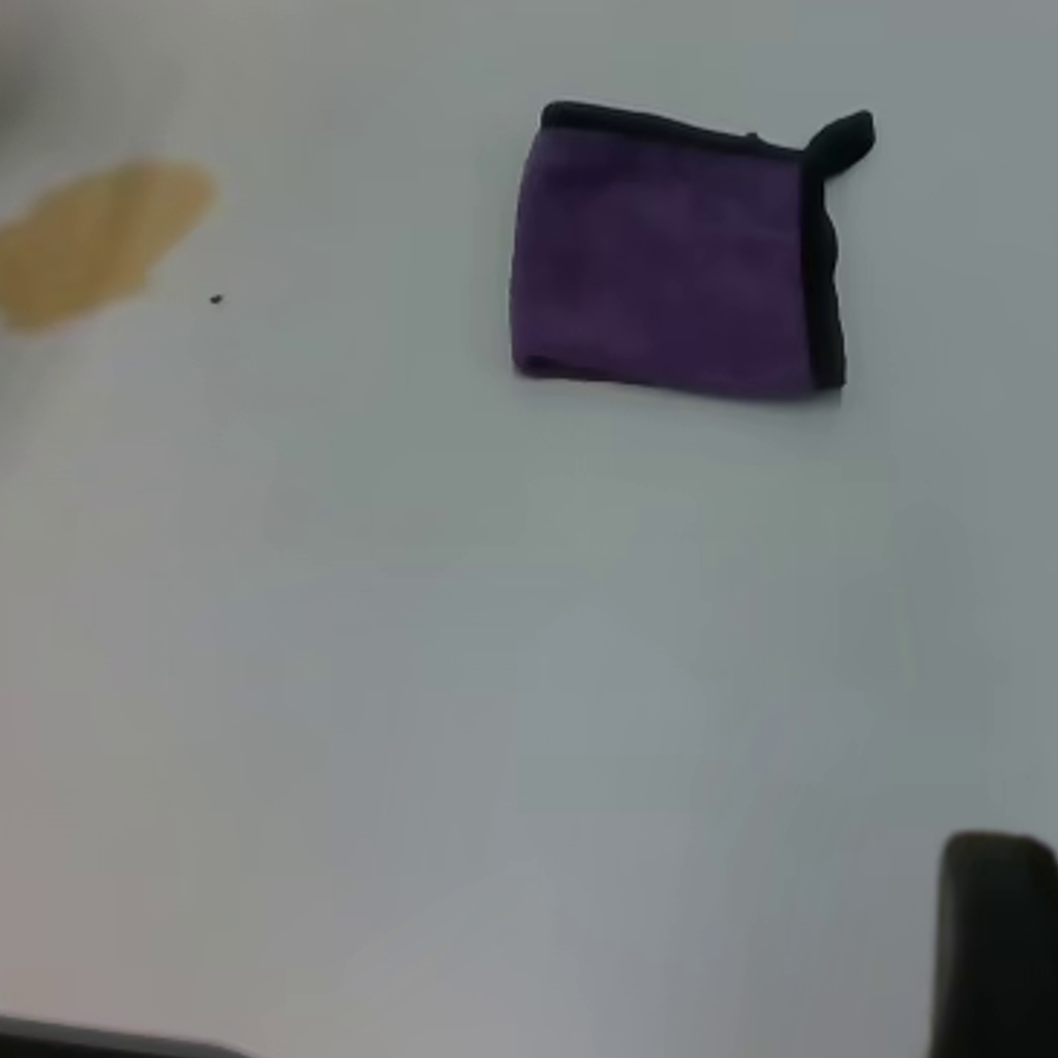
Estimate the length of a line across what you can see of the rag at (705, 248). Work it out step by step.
Physical span ≈ 11.1 cm
Opposite edges: (517, 234), (837, 259)
Span in pixels = sqrt((837 - 517)^2 + (259 - 234)^2) = 321 px
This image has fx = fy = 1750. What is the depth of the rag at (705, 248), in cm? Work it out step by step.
Distance from the camera = focal length * physical span / span in pixels = 1750 * 11.1 / 321 = 60.5 cm
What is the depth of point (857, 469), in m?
0.58
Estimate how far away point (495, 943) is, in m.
0.48
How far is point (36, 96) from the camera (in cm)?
64.0
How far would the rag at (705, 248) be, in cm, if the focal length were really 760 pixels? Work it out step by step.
Distance from the camera = focal length * physical span / span in pixels = 760 * 11.1 / 321 = 26.3 cm
